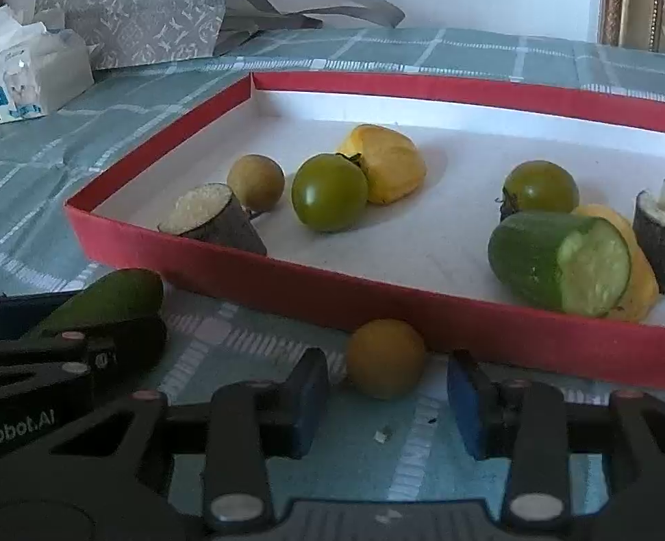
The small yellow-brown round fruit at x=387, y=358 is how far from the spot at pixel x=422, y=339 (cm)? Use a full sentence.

Going straight from the spot at pixel x=422, y=339 to the small yellow-brown round fruit at x=387, y=358 covers 1.9 centimeters.

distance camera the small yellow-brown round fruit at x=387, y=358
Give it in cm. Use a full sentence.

The small yellow-brown round fruit at x=387, y=358 is at a depth of 15.0 centimeters.

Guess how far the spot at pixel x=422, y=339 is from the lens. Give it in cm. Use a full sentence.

The camera's distance to the spot at pixel x=422, y=339 comes out to 16.3 centimeters.

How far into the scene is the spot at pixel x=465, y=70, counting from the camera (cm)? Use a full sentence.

Looking through the camera, the spot at pixel x=465, y=70 is about 41.8 centimeters away.

